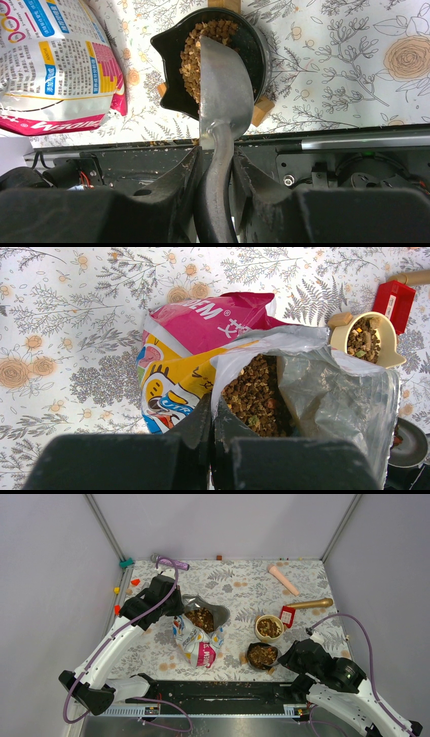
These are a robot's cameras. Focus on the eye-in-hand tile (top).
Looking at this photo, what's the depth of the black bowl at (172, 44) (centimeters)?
26.5 cm
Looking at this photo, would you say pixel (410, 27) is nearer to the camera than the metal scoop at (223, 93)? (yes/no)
no
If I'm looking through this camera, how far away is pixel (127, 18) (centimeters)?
35.2 cm
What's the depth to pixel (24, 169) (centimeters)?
46.4 cm
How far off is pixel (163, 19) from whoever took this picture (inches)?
12.6 in
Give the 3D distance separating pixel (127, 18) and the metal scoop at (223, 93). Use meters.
0.289 m
